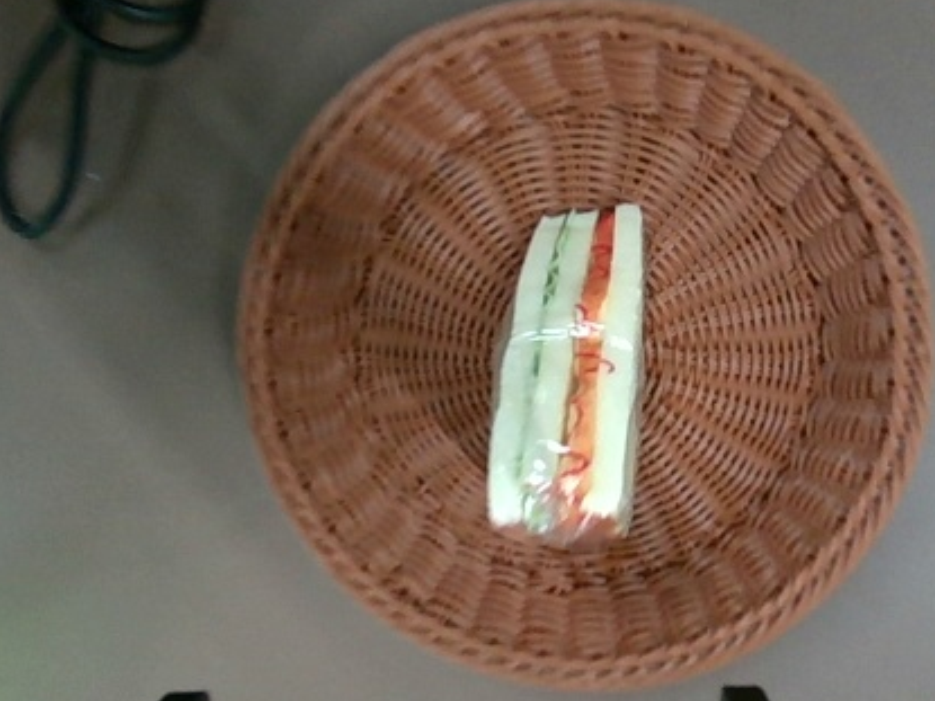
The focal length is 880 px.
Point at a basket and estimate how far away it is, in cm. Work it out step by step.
Location: (796, 201)
Opposite edges: (247, 381), (925, 303)
Size in pixels = √((925 − 247)² + (381 − 303)²) = 682 px
Physical size ≈ 28.6 cm
Distance = focal length × physical size / size in pixels = 880 × 28.6 / 682 = 36.9 cm
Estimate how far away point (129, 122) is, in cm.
42.3
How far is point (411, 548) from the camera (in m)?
0.414
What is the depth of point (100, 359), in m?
0.446
